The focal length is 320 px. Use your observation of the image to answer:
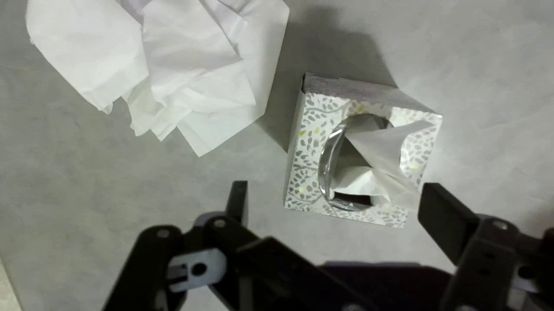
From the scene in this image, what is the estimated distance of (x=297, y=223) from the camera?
47.1 cm

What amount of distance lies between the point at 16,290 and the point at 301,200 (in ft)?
1.967

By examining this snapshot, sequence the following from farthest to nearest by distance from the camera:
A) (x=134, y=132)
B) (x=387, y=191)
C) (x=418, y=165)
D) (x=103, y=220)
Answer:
(x=103, y=220), (x=134, y=132), (x=418, y=165), (x=387, y=191)

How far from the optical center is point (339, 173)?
0.286 m

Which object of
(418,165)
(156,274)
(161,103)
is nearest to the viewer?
(156,274)

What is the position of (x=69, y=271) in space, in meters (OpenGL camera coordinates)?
(-0.356, -0.196, -0.545)

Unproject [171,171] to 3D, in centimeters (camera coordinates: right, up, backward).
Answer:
(-15.2, -2.1, -45.6)

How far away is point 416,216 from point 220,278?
40.2 cm

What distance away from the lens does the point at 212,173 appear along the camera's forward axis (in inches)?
17.77

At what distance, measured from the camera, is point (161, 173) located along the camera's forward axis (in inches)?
18.05

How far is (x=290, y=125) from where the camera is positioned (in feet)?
1.358

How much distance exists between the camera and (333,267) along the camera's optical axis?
9.9cm

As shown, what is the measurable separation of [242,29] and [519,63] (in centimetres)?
31.8

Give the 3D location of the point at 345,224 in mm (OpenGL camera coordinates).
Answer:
(99, -99, -465)

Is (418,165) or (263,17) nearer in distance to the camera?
(418,165)

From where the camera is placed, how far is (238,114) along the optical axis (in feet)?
1.344

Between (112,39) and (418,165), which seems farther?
(112,39)

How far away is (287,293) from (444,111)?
38.2 cm

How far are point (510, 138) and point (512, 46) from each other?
0.112 m

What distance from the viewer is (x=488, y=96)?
14.90 inches

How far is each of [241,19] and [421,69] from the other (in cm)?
21.6

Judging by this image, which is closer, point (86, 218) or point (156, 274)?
point (156, 274)

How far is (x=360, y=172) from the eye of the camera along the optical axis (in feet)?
0.873
